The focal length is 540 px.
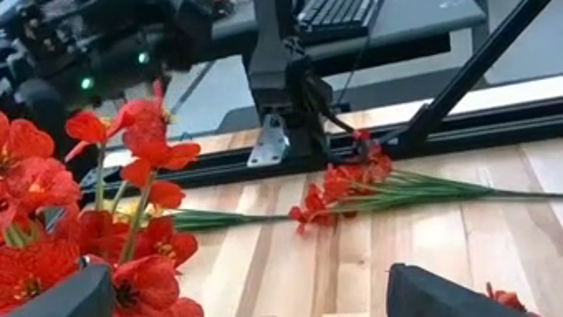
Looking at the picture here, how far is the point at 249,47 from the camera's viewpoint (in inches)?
40.45

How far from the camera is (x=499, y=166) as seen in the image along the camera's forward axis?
67.1cm

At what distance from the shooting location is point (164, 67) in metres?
0.525

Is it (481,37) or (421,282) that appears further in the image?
(481,37)

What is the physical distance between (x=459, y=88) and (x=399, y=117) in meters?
0.156

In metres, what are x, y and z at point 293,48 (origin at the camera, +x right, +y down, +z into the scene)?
(0.013, -0.138, 0.702)

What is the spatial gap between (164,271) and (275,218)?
0.514 metres

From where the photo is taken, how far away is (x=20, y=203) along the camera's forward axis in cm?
15.7

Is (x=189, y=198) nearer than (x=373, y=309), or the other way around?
(x=373, y=309)

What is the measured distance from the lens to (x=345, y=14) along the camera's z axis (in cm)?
109.3

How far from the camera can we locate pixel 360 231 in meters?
0.614

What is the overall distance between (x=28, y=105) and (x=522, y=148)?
567 mm

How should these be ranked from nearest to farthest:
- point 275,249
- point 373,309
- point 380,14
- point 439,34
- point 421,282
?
1. point 421,282
2. point 373,309
3. point 275,249
4. point 439,34
5. point 380,14

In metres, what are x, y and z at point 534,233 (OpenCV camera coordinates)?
(0.241, 0.073, 0.554)

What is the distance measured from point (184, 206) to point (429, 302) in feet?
2.227

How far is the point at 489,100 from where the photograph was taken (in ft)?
2.651

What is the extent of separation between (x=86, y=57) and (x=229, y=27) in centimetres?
60.7

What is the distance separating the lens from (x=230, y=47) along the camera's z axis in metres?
1.036

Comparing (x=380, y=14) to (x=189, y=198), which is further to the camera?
(x=380, y=14)

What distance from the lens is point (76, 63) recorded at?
461 millimetres

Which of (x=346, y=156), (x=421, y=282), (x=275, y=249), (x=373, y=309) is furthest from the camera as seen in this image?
(x=346, y=156)

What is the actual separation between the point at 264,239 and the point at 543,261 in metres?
0.285

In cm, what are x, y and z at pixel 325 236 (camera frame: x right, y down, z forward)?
(4.7, 8.9, 62.0)
